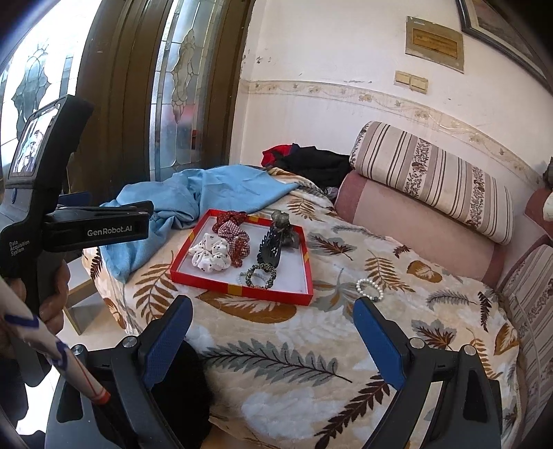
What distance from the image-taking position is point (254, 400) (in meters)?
0.218

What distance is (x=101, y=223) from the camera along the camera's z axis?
10.5 cm

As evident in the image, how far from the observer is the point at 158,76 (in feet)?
2.366

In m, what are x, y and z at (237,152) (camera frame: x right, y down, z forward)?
(-0.250, -0.610, 1.403)

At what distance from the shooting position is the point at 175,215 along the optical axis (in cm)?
48.5

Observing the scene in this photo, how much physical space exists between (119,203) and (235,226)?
16.03 inches

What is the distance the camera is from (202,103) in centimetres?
102.3

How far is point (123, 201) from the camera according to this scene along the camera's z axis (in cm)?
52.5

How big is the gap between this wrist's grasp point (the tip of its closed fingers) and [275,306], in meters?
0.247

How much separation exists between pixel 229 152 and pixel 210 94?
0.438m

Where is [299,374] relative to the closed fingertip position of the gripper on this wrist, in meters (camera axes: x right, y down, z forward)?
(0.037, 0.156, 0.127)

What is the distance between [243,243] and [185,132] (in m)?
0.974

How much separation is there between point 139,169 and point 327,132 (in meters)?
1.017

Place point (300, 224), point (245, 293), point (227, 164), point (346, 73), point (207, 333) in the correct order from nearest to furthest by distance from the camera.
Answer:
point (207, 333) → point (245, 293) → point (300, 224) → point (346, 73) → point (227, 164)

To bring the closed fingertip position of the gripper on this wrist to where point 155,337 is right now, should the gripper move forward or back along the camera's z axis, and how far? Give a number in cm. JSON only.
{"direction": "back", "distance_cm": 5.6}

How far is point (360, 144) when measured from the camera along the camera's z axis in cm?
71.6

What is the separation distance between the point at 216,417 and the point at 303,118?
127.7 cm

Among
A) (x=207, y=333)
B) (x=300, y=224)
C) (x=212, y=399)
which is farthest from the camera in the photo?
(x=300, y=224)

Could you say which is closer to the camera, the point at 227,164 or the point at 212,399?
the point at 212,399

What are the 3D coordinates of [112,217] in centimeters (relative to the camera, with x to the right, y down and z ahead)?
(-10.8, -1.4, 11.2)

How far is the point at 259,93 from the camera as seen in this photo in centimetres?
115.1

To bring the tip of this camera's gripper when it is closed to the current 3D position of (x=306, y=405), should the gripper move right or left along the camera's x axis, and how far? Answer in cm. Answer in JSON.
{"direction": "right", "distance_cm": 4.3}

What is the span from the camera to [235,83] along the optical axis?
1.086 meters

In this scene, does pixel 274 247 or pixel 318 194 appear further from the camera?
pixel 318 194

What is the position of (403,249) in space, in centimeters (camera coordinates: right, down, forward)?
(46.1, 3.7, 65.1)

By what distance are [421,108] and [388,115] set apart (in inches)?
7.26
